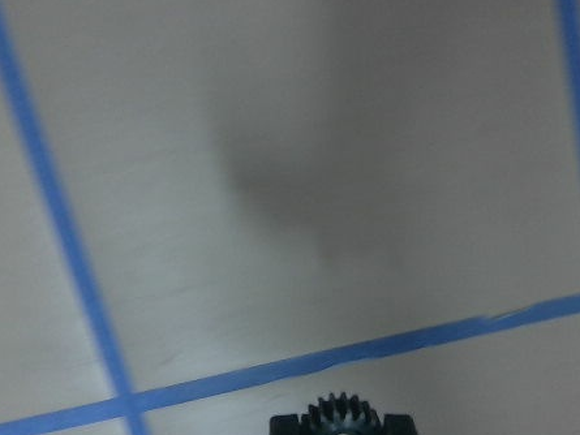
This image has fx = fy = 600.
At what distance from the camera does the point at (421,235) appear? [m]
Around 0.282 m
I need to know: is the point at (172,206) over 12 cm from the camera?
Yep
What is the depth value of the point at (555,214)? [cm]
Around 28.4 cm
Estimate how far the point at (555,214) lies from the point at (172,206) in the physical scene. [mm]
Around 178 mm
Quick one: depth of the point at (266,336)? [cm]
Around 28.7 cm
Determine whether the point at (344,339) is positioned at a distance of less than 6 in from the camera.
Nope
